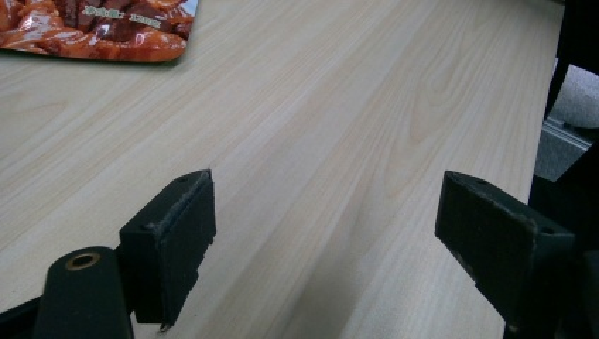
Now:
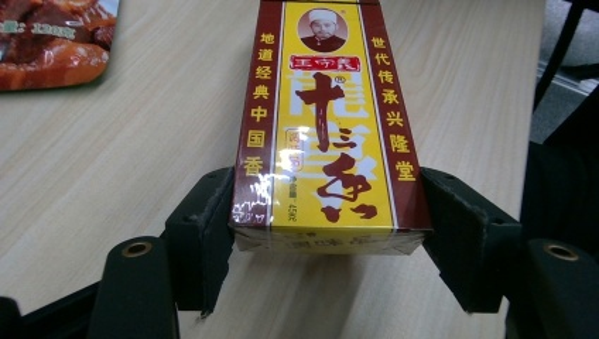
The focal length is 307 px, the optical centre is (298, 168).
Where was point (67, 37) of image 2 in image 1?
[154, 26]
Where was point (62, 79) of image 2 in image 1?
[148, 57]
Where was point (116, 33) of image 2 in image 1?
[192, 28]
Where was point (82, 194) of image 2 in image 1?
[154, 145]
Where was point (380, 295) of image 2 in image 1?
[398, 260]
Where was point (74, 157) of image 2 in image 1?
[150, 117]
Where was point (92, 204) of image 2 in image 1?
[161, 154]
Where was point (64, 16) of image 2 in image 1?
[153, 11]
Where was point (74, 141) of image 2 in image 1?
[151, 105]
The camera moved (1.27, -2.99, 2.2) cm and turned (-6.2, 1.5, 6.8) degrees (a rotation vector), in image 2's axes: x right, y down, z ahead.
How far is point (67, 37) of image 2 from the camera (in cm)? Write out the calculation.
Same point in image 1: (154, 26)
Lens distortion: small
Corrected for the turn = (154, 26) rotated by (6.2, -1.5, -6.8) degrees = (117, 1)
Shift in x = 117 − 67 = 50 px
Pixels from centre = 117 − 298 = -181 px
Depth = (focal length × move right − pixels from centre × move ahead) ÷ shift = (307 × 1.27 − (-181) × 2.2) ÷ 50 = (389.89 − (-398.2)) ÷ 50 = 788.09 ÷ 50 = 15.8 cm
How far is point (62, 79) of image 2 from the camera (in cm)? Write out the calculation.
Same point in image 1: (148, 57)
Lens distortion: small
Corrected for the turn = (148, 57) rotated by (6.2, -1.5, -6.8) degrees = (116, 36)
Shift in x = 116 − 62 = 54 px
Pixels from centre = 116 − 298 = -182 px
Depth = (focal length × move right − pixels from centre × move ahead) ÷ shift = (307 × 1.27 − (-182) × 2.2) ÷ 54 = (389.89 − (-400.4)) ÷ 54 = 790.29 ÷ 54 = 14.6 cm
